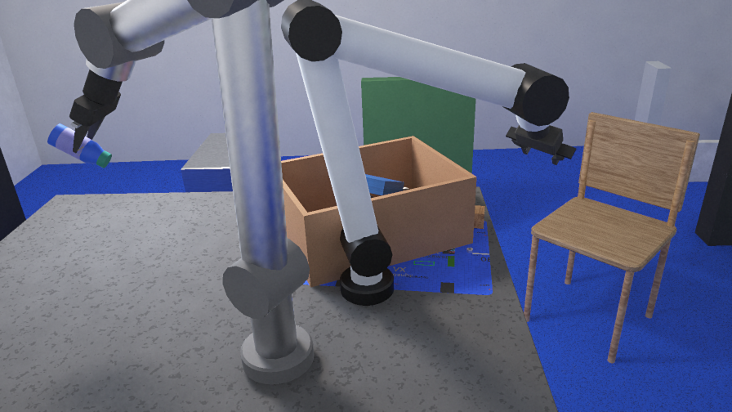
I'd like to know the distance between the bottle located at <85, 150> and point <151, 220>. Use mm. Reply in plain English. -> distance from the bottle located at <85, 150> to point <151, 220> is roughly 475 mm
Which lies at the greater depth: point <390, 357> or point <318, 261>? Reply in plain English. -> Checking point <390, 357> against point <318, 261>, the farther from the camera turns out to be point <318, 261>.
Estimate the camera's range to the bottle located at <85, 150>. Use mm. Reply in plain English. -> The estimated depth of the bottle located at <85, 150> from the camera is 1023 mm.
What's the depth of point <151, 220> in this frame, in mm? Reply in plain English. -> Point <151, 220> appears at a camera distance of 1474 mm.
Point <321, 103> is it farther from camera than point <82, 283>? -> No
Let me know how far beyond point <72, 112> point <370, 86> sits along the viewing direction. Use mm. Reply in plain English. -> The range offset of point <370, 86> beyond point <72, 112> is 1707 mm.
